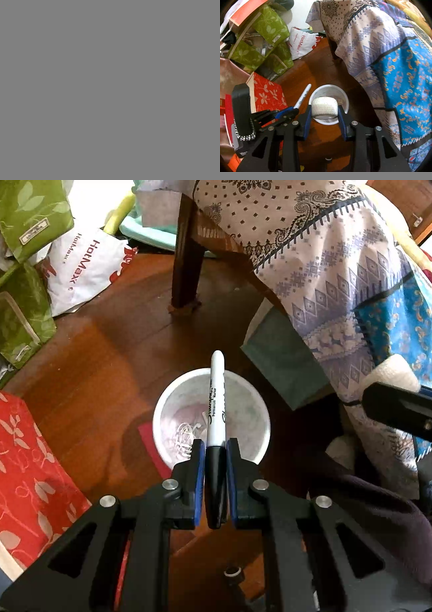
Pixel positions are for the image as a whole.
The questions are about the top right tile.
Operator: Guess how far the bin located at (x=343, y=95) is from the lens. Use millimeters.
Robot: about 361 mm
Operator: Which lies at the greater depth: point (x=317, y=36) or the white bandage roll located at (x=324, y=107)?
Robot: point (x=317, y=36)
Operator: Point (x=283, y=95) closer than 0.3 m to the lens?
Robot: no
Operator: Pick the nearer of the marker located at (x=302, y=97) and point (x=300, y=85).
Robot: the marker located at (x=302, y=97)
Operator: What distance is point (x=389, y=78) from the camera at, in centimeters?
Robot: about 12.6 cm
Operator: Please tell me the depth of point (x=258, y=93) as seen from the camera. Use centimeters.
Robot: about 37.4 cm
